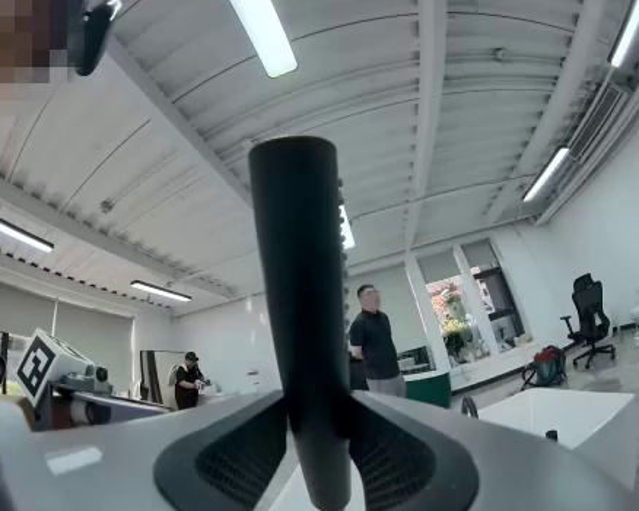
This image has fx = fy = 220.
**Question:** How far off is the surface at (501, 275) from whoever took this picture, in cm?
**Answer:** 355.2 cm.

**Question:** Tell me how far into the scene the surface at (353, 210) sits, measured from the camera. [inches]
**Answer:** 117.4 in.

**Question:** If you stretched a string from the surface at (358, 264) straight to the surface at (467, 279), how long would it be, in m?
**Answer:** 2.088 m.

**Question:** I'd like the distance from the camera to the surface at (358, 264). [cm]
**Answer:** 422.6 cm.

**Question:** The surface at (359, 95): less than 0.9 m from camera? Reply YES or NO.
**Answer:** NO.

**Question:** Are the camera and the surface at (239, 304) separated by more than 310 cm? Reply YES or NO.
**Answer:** YES.

